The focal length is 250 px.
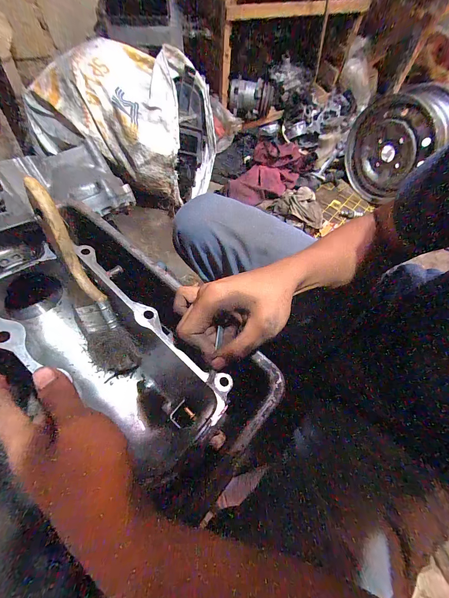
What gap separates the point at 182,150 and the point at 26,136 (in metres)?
0.544

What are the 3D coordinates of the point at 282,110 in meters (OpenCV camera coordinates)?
(0.274, -0.893, 1.198)

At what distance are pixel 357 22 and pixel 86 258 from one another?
59.00 inches

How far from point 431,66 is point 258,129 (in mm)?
810

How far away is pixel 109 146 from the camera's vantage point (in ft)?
2.648

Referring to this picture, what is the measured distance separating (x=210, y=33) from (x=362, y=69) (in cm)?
78.3

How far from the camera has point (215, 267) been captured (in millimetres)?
405

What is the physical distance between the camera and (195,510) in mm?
242

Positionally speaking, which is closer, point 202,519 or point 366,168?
point 202,519

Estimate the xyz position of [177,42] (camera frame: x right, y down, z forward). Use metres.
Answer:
(-0.174, -0.945, 0.929)

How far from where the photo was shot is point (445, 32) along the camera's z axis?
1025 millimetres

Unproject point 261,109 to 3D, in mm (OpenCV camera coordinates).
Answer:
(175, -889, 1185)

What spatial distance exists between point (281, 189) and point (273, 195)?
4.4 centimetres

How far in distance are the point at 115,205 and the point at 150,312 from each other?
1.399 feet

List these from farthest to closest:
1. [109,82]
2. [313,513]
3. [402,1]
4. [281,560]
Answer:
[402,1] > [109,82] > [313,513] > [281,560]

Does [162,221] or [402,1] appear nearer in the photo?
[162,221]

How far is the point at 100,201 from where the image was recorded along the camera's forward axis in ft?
1.835

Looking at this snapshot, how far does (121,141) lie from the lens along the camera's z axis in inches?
31.41

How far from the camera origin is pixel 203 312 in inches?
8.72

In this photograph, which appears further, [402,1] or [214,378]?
[402,1]

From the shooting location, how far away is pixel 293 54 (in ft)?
3.725

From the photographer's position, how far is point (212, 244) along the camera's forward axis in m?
0.378

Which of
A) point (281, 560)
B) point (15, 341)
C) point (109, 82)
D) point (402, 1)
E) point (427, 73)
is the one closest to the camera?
point (15, 341)
